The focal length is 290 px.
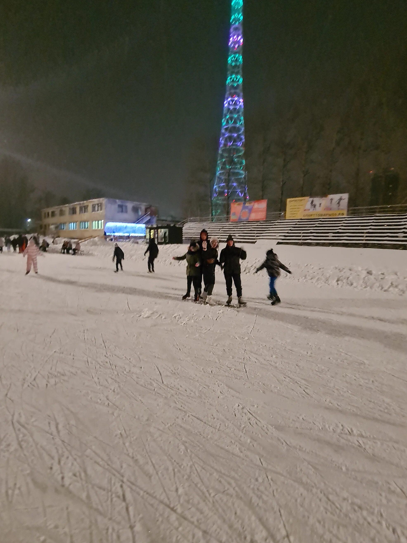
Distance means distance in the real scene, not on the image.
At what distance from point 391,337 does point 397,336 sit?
0.15 metres

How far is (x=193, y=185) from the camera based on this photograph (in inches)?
1604

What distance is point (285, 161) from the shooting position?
111 feet

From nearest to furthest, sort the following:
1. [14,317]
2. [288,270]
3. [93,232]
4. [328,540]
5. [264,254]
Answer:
[328,540] → [14,317] → [288,270] → [264,254] → [93,232]

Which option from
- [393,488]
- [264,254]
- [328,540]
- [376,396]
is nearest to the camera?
[328,540]

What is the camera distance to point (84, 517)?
174 cm

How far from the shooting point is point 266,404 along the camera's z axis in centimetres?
296

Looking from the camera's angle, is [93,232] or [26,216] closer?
[93,232]

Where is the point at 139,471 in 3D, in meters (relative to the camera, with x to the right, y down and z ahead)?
(-0.44, 1.37, 2.08)

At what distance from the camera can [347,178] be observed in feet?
97.5

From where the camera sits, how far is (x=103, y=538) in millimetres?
1639

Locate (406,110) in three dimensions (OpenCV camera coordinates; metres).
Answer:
(17.99, -14.30, 25.67)

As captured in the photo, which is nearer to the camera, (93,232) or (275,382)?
(275,382)

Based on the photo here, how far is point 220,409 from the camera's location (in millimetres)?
2884

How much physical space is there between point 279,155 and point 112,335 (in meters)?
34.3

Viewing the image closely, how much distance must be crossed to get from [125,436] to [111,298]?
555 centimetres

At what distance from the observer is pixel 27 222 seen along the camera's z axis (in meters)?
64.3

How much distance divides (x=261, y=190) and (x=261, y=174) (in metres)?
1.95

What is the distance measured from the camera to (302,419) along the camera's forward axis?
2.74 metres

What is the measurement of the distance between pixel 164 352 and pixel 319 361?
2.12 m

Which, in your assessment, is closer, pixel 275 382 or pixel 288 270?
pixel 275 382

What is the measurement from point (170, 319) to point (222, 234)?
74.8ft

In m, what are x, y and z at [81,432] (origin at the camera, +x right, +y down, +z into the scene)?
(-1.00, 1.32, 2.47)
